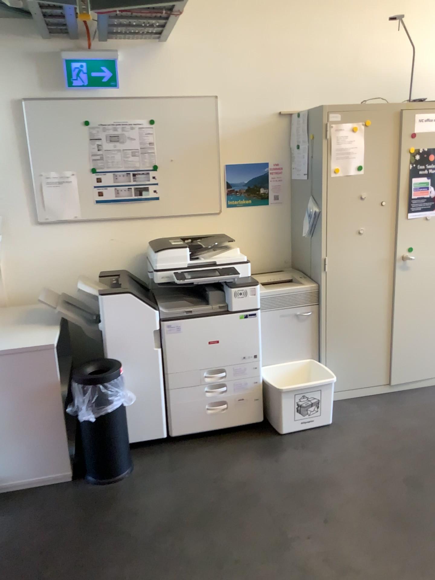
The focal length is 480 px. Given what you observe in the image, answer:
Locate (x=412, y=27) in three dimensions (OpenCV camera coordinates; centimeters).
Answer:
(136, -178, 333)

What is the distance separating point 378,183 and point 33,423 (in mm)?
2412

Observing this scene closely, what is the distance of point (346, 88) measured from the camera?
10.9 ft

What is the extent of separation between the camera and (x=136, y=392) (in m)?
2.75

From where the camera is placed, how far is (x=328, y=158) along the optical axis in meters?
2.85

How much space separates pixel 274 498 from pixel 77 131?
2.39 m

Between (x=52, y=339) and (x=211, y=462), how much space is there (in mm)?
1081

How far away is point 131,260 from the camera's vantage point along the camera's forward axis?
10.7ft

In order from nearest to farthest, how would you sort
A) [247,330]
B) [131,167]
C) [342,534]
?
1. [342,534]
2. [247,330]
3. [131,167]

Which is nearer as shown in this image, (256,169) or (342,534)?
(342,534)

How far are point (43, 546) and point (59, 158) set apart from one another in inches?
84.4

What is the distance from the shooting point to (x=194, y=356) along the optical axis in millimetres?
2770

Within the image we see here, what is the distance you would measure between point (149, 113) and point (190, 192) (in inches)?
22.2

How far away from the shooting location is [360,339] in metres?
3.21

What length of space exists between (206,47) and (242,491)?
2635mm

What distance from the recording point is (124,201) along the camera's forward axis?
3146 millimetres

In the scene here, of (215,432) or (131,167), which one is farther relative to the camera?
(131,167)

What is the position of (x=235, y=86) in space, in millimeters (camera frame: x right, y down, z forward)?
(126, -1299, 3154)

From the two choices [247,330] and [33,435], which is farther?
[247,330]

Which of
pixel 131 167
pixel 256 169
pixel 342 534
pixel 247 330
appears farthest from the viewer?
pixel 256 169

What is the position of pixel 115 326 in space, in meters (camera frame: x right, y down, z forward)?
(-0.55, 0.23, 2.63)

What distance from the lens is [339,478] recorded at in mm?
2453

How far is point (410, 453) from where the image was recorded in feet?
8.61
